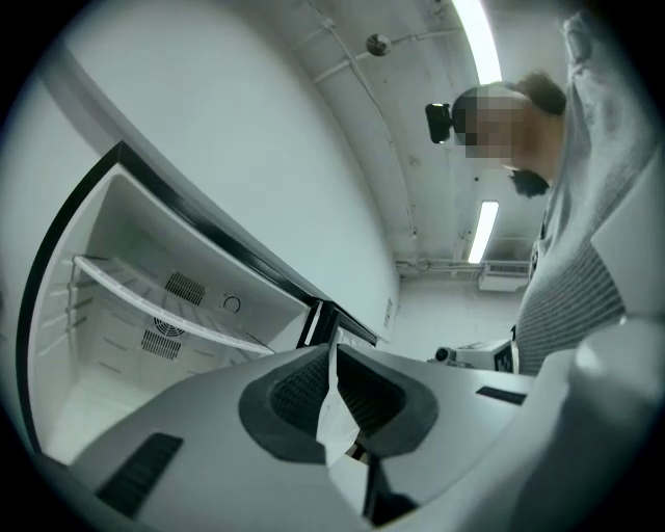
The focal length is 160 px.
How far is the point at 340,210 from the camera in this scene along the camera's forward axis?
4.905 feet

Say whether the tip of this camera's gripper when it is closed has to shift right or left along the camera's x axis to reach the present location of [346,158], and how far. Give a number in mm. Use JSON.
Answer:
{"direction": "right", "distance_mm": 142}

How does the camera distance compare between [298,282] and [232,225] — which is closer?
[232,225]

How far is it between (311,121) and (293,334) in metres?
1.65

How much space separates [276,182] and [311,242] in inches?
19.32

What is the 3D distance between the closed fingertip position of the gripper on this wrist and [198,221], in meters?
0.22

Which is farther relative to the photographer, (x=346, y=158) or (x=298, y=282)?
(x=346, y=158)

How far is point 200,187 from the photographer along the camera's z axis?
0.55m

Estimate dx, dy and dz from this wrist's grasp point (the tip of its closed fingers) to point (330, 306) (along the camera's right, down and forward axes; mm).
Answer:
(-13, 26, 202)

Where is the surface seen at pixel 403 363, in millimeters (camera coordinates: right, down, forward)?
(38, 53, 74)

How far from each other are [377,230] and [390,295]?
1.34 meters

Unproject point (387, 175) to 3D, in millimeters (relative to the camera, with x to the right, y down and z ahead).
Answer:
(724, -1245, 1889)

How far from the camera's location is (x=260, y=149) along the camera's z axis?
2.530ft

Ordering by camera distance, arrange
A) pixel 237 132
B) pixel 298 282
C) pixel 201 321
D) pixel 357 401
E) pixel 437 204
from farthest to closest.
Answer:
pixel 437 204
pixel 298 282
pixel 237 132
pixel 201 321
pixel 357 401

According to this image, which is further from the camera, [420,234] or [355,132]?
[420,234]

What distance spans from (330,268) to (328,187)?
0.74 metres

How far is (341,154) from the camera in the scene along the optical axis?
4.959 ft

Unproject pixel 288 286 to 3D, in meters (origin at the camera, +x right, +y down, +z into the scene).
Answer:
(-0.080, 0.035, 0.272)

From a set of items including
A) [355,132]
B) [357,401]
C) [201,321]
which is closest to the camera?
[357,401]

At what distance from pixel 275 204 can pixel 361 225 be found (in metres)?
1.20

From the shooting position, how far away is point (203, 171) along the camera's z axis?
54.9 centimetres

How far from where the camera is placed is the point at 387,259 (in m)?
2.76

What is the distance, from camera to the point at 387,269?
276.5cm

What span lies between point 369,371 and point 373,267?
2235mm

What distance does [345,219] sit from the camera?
1.58m

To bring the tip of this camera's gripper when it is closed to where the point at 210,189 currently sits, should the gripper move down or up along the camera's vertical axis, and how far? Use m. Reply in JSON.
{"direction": "up", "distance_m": 0.424}

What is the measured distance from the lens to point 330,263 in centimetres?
138.8
